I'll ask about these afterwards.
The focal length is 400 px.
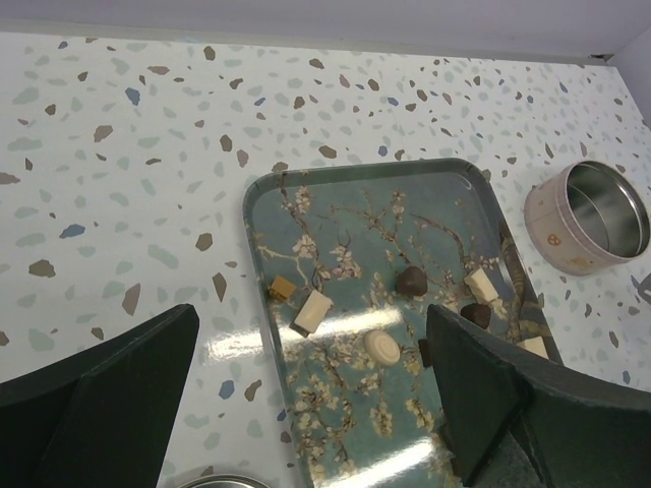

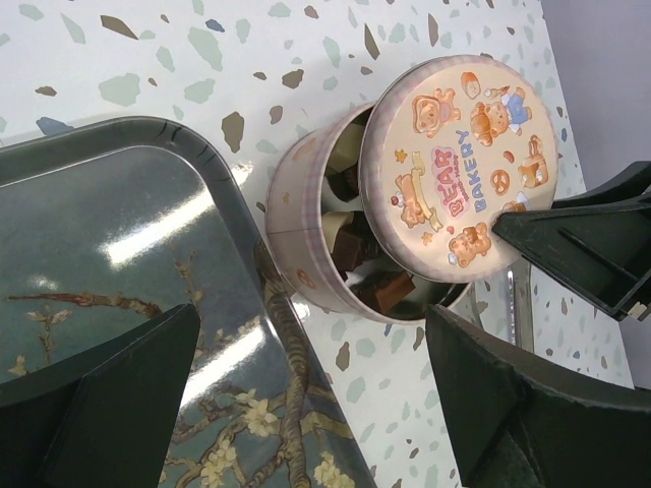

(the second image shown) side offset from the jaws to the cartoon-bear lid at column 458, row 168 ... Right 81 mm.
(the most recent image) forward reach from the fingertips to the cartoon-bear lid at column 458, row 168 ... 103 mm.
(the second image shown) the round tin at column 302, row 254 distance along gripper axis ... 61 mm.
